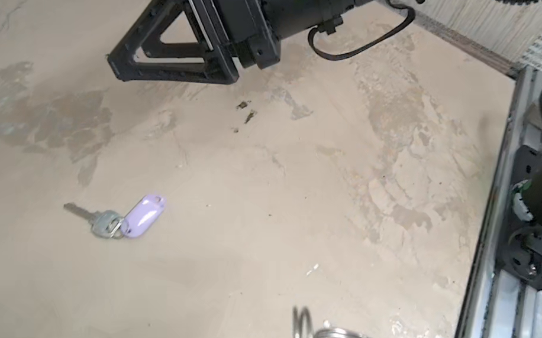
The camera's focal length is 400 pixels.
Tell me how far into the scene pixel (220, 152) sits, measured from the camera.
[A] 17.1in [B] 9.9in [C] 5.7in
A
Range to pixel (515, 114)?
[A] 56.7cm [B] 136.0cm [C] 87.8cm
A
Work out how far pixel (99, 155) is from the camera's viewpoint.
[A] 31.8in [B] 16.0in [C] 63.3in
B
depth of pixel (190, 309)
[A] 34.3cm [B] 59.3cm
A
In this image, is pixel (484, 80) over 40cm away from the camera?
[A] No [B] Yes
B
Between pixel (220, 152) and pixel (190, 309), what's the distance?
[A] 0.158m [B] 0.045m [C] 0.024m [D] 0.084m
A
